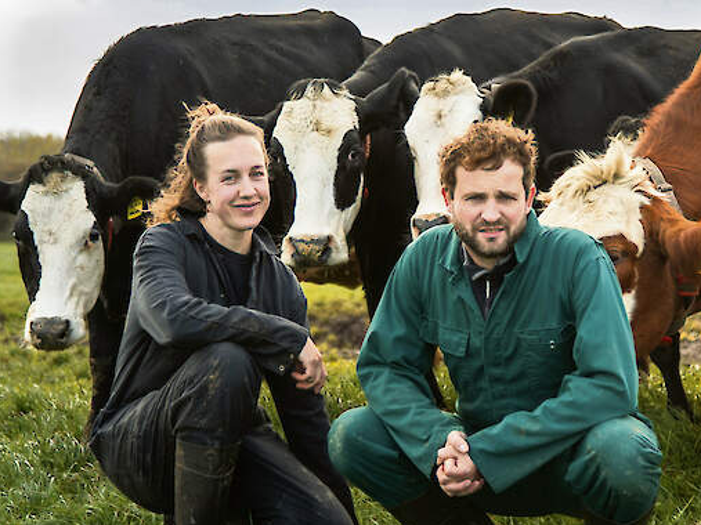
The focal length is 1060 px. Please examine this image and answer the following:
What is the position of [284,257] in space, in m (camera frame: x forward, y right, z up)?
(6.07, -0.37, 0.03)

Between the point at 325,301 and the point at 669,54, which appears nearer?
the point at 669,54

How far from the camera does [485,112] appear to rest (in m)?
6.44

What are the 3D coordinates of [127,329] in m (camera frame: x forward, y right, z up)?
(3.84, -0.79, -0.24)

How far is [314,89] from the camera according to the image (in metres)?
6.57

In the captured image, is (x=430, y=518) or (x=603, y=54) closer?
(x=430, y=518)

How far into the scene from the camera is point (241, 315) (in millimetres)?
3505

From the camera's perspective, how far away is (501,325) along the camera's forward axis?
3265 mm

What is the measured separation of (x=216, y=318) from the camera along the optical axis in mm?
3478

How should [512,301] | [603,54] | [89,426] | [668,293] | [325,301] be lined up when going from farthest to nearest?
[325,301], [603,54], [89,426], [668,293], [512,301]

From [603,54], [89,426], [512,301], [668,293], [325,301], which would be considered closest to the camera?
[512,301]

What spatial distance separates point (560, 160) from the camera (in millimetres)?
6597

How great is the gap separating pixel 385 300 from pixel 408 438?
488 millimetres

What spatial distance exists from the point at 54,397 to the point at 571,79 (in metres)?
3.97

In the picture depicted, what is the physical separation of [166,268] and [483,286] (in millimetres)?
1093

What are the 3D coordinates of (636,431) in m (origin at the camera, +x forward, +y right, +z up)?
(3.05, 0.84, -0.50)

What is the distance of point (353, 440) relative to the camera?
3.32 meters

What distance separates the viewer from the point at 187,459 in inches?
137

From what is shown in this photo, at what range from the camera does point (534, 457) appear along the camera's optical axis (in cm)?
304

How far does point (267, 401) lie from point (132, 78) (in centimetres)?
255

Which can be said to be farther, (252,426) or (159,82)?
(159,82)

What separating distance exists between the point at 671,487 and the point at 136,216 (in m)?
3.52

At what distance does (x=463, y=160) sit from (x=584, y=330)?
0.62m
